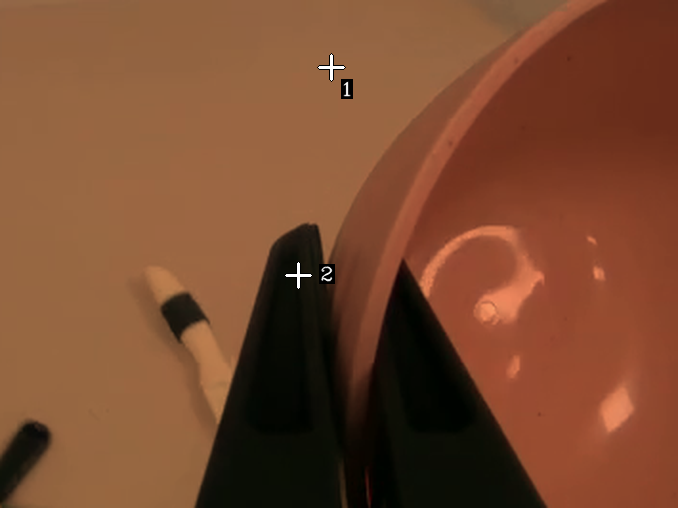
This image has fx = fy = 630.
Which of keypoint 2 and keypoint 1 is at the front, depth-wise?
Keypoint 2
